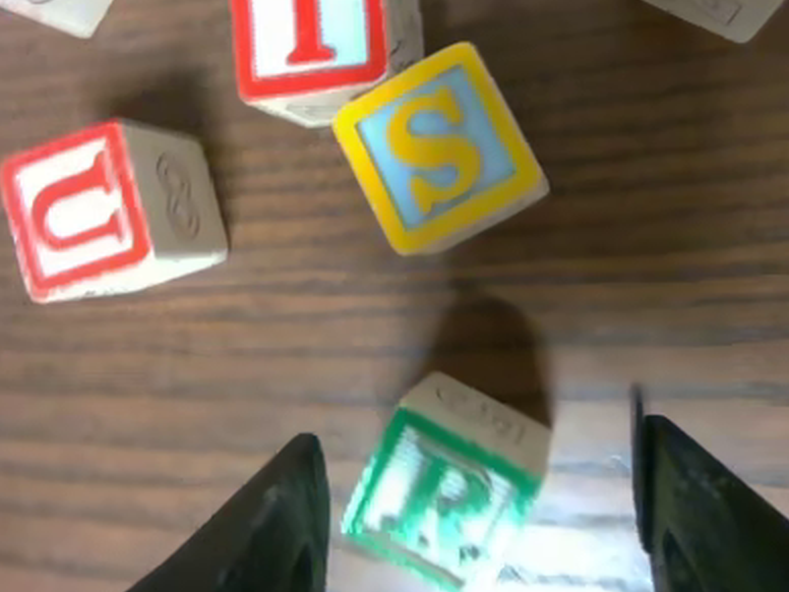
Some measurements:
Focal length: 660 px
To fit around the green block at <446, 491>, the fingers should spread 3 cm.
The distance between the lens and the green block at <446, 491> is 12 cm.
